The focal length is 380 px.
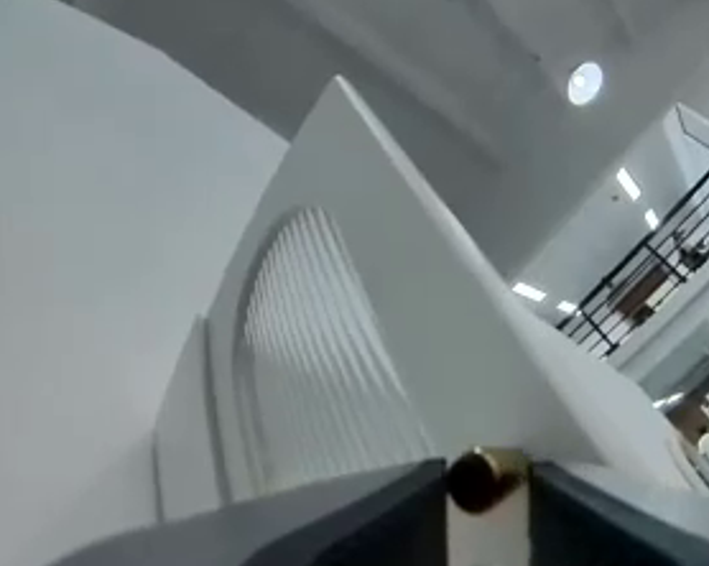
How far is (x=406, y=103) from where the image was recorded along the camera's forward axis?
15.342 feet

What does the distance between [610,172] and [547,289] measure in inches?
91.23

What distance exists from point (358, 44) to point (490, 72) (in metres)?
1.73

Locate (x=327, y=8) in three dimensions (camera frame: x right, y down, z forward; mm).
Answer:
(-478, -2972, 3870)

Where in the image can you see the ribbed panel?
[327,358]

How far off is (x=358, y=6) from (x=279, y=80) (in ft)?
3.95

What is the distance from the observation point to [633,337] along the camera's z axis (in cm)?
392.0

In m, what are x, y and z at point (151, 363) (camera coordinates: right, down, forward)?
(-0.332, 0.126, 0.639)

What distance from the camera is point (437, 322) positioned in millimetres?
158

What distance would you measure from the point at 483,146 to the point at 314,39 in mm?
2664

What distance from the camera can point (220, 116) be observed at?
1667 mm

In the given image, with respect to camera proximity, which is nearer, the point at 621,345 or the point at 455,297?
the point at 455,297

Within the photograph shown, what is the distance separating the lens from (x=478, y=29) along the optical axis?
13.292 feet

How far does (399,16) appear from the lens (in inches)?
156.52

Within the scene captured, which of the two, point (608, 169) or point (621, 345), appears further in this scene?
point (608, 169)

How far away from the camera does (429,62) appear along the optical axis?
14.242ft

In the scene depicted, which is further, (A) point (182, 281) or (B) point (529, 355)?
(A) point (182, 281)

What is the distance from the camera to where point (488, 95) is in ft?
15.19
